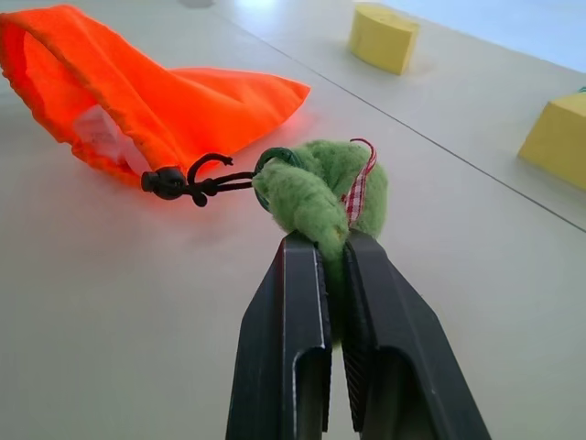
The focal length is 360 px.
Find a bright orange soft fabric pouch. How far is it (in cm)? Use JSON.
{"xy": [71, 69], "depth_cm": 18.8}
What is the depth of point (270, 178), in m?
0.10
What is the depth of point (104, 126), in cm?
21.2
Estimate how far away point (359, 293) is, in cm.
6.7
